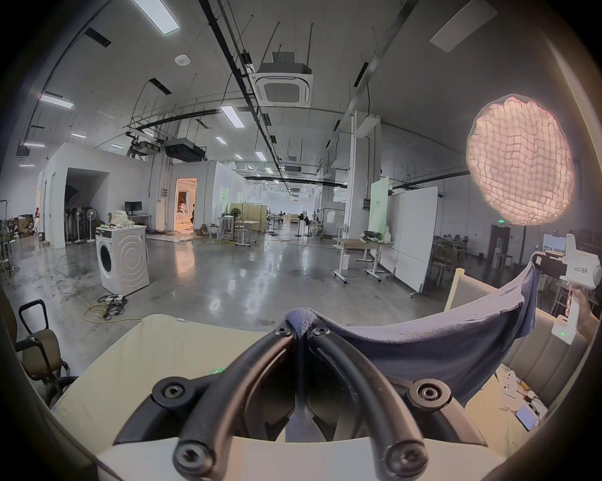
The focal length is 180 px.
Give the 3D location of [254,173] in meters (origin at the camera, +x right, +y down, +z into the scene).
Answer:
(-1.995, -2.922, 7.165)

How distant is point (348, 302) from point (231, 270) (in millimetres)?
2150

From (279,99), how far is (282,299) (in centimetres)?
343.9

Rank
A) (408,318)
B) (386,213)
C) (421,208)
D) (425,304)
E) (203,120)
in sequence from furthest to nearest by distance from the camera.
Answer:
(203,120) → (386,213) → (421,208) → (425,304) → (408,318)

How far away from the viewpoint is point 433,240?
2.264 meters

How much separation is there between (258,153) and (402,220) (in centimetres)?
610.2

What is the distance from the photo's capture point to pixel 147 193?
16.656 ft

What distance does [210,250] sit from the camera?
4.305m

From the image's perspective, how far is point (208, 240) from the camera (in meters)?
5.469

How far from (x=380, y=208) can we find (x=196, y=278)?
3.997m

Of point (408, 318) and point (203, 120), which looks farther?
point (203, 120)

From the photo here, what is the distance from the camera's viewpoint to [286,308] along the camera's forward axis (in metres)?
2.049

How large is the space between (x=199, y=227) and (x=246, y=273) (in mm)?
4392

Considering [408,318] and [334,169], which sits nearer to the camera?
[408,318]

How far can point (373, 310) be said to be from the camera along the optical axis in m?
2.097

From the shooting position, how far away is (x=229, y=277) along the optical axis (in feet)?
9.276

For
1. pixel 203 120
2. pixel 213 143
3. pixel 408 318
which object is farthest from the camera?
pixel 213 143

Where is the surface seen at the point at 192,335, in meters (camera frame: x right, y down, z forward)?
(-0.557, 0.485, 0.725)

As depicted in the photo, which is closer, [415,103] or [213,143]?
[415,103]

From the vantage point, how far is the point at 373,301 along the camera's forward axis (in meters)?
2.357

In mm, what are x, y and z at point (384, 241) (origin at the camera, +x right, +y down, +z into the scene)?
(1744, 15, 3472)

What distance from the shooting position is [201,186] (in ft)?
19.764

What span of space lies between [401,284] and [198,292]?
3477 mm
